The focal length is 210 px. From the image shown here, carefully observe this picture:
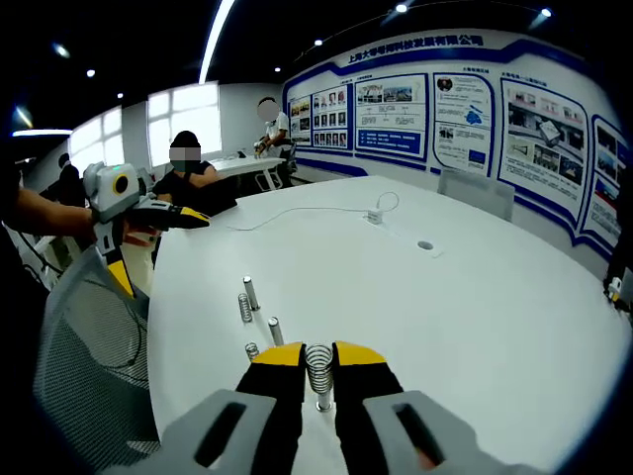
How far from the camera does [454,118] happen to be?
1.449m

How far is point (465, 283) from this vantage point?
0.330m

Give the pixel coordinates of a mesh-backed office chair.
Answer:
[80, 346]

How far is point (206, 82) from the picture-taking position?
2.910 metres

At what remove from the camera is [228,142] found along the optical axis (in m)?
3.813

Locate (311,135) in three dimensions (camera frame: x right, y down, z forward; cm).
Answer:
(-17.1, -207.7, 355.7)

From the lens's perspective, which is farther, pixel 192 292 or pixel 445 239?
pixel 445 239

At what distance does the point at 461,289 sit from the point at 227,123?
15.810 ft

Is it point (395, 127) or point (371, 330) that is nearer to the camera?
point (371, 330)

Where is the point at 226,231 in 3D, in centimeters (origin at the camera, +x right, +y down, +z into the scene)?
(-26.8, -3.9, 55.1)

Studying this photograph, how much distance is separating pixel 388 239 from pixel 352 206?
254 mm

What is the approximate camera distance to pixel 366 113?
2.346m

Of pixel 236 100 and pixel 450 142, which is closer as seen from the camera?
pixel 450 142

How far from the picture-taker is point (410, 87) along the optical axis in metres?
1.673

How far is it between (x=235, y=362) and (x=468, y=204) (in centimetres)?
105.9

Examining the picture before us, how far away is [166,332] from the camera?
23.7 centimetres

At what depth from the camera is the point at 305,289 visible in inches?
13.41

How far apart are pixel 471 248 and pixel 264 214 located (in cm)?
62.3
